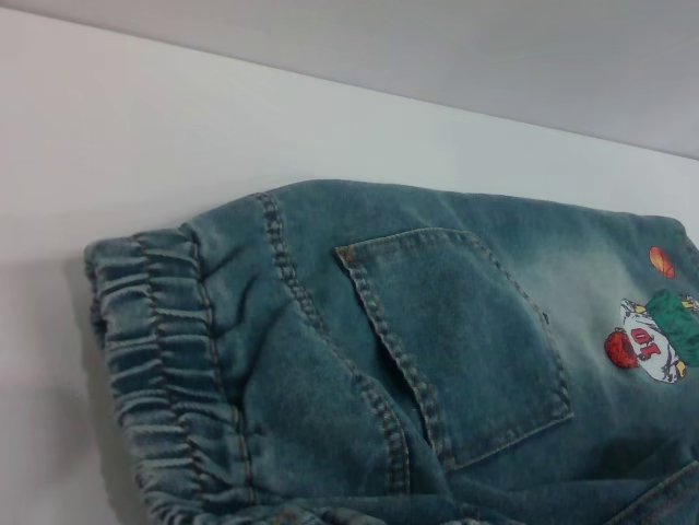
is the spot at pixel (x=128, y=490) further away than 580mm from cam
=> no
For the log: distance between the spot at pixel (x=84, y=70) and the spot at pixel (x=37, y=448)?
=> 186mm
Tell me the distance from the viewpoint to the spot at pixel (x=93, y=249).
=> 252mm
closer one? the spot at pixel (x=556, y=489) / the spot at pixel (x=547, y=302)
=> the spot at pixel (x=556, y=489)
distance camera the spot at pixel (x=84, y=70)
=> 325mm
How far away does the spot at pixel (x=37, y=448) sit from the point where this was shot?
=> 227mm
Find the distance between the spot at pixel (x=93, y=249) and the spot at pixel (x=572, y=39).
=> 361mm
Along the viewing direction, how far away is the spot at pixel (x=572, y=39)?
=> 463mm
